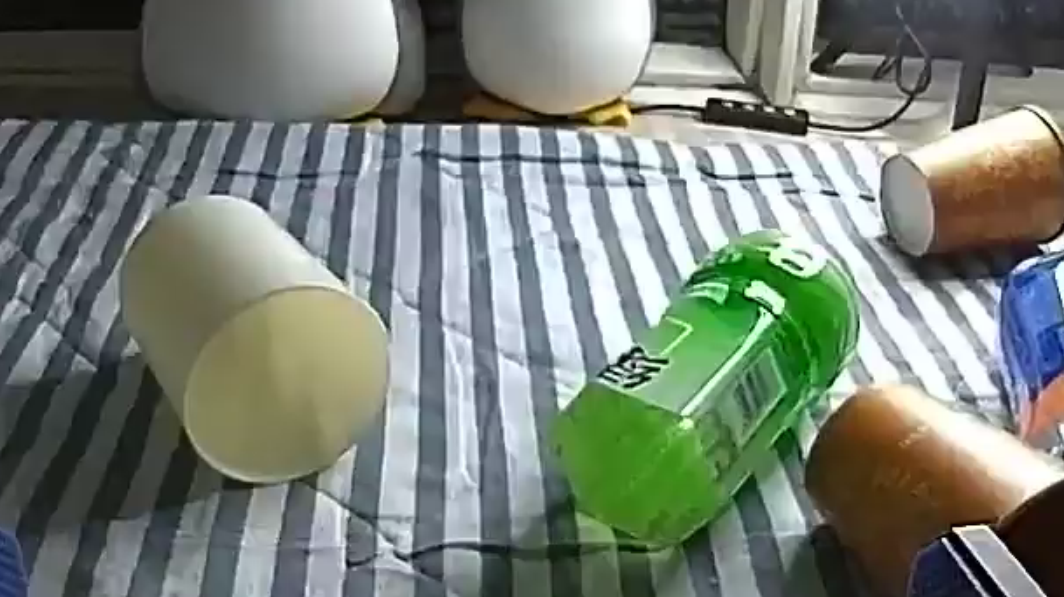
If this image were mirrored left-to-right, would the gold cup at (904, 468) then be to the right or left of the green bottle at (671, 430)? left
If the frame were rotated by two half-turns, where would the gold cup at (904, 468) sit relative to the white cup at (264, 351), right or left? right
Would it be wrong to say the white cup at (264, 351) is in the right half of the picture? yes
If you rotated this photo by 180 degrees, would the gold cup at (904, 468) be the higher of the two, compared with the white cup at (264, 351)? yes
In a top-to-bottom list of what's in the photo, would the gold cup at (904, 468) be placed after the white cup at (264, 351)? yes
